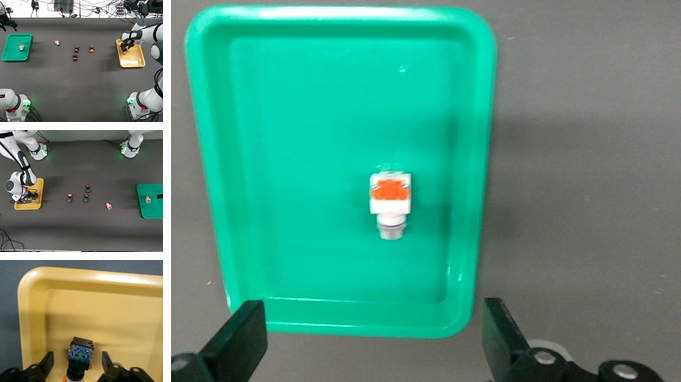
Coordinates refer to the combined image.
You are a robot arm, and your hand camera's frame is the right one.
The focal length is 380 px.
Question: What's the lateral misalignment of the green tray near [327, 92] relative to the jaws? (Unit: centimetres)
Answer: left 5.7 cm

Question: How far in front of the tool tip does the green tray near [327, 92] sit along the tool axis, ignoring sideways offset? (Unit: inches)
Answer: 7.9 in

